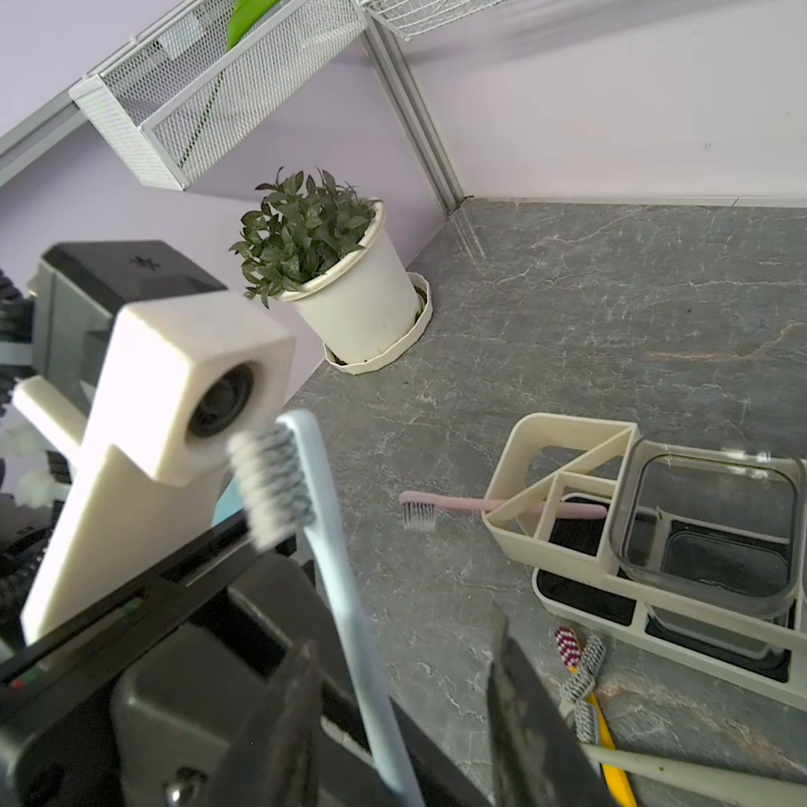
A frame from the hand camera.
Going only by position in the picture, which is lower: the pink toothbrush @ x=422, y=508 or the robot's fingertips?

the robot's fingertips

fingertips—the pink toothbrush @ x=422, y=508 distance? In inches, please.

roughly 14.7 in

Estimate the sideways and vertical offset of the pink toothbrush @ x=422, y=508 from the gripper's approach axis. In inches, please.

right by 0.7 in and down by 8.4 in

